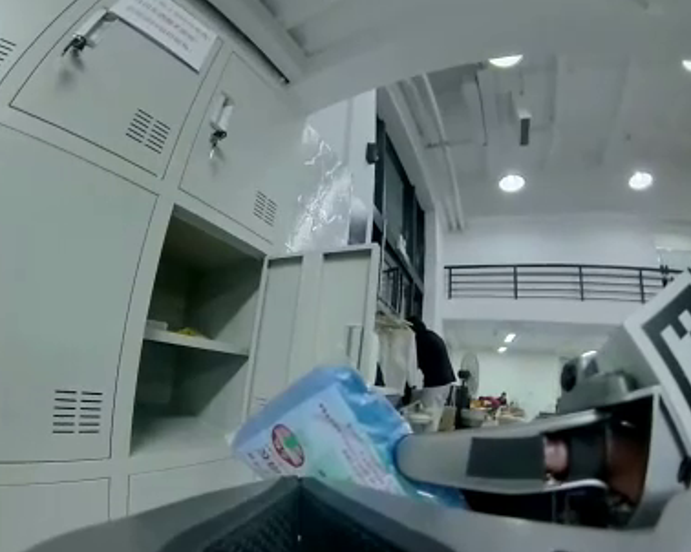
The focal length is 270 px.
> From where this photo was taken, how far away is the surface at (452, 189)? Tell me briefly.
5.991 m from the camera.
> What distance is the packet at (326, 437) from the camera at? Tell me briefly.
Looks like 0.139 m.
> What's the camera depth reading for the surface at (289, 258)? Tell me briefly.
It's about 0.594 m away.
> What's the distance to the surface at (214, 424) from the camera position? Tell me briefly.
0.586 m, roughly.
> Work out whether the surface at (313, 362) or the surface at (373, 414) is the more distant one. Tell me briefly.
That's the surface at (313, 362).
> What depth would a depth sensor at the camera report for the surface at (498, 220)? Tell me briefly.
6.526 m from the camera.
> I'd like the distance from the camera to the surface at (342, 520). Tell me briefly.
Approximately 0.063 m.
